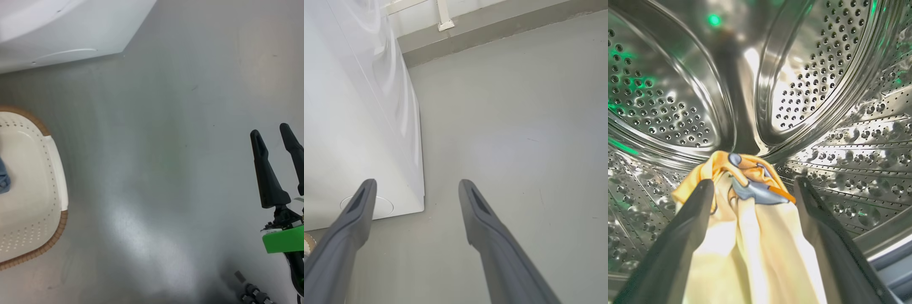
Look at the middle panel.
| depth separation the surface at (557,204) to the surface at (578,106) (millimetres) | 140 |
| nearer to lens (the skirting at pixel (499,25) / the surface at (453,135)) | surface at (453,135) |
| measured depth of the surface at (562,90) (millimetres) | 587 |
| distance the surface at (557,204) to the surface at (578,106) (millimetres) | 264 |
| camera distance difference the surface at (307,165) vs the surface at (347,49) (millimetres) | 65 |
| the surface at (327,197) depth (millimetres) | 330 |
